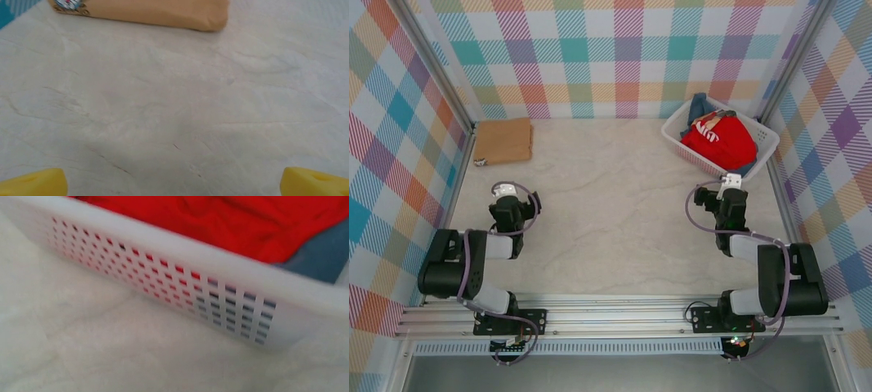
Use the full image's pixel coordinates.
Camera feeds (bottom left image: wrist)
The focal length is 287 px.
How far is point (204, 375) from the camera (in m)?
0.201
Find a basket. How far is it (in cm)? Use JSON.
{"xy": [156, 237], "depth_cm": 13.9}
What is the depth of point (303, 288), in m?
0.112
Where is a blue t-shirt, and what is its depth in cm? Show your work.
Pixel: (327, 252)
Opposite edges: (320, 233), (344, 266)
Span in the image = sqrt((344 - 320)**2 + (266 - 233)**2) = 41 px
True span ~ 3.0 cm
Depth = focal length * true span / span in the image = 287 * 3.0 / 41 = 21.0 cm
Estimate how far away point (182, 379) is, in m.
0.200
